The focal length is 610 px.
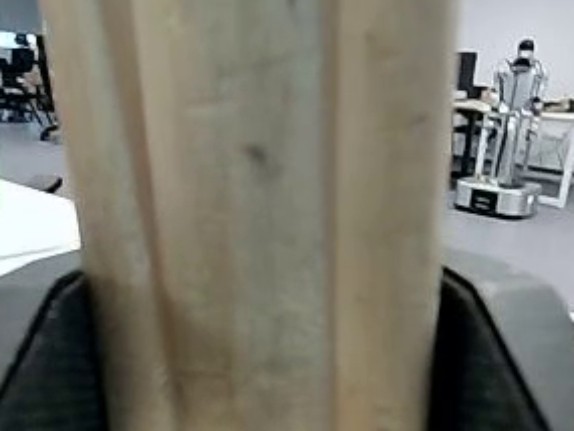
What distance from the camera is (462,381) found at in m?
0.071

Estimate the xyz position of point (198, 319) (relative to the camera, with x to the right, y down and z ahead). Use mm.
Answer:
(-11, 12, 72)

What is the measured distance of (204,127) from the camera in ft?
0.215

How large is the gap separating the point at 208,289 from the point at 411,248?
2.4cm

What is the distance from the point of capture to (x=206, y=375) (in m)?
0.075

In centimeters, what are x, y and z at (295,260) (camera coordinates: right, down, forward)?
(0.1, 0.5, 6.8)

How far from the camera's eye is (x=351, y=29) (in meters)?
0.061

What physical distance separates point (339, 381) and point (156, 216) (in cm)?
2.9

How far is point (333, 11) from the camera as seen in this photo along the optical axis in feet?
0.199

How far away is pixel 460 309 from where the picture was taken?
0.072m

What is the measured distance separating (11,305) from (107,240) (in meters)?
0.013

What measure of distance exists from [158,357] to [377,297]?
2.9 cm

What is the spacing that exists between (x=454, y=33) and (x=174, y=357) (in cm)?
4.9

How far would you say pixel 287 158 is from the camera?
0.065m

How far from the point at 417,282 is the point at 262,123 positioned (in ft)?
0.081

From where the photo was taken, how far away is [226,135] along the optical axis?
6.5 cm

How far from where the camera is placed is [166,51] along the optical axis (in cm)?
6.5

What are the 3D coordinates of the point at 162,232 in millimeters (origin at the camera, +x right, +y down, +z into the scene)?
(-15, 2, 70)
